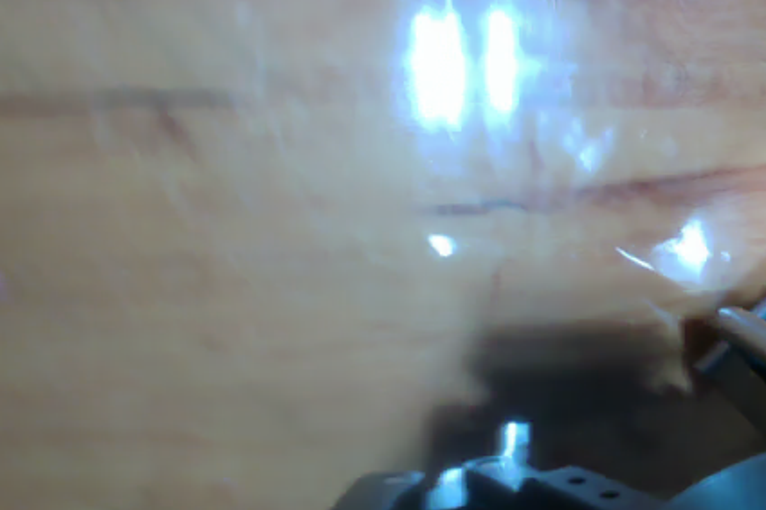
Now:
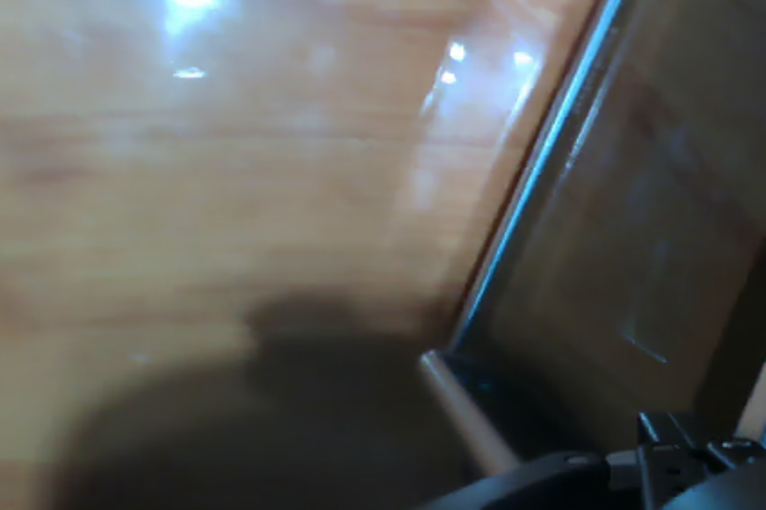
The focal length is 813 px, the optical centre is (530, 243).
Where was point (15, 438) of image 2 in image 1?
out of view
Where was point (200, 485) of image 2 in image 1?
out of view
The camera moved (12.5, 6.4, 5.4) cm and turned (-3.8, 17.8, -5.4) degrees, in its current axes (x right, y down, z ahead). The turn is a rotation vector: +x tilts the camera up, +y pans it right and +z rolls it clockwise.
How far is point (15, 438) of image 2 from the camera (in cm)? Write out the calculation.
Same point in image 1: out of view, so can't triangulate
Estimated depth: about 38.2 cm
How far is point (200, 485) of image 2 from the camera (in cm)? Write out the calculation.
Same point in image 1: out of view, so can't triangulate
Estimated depth: about 41.5 cm
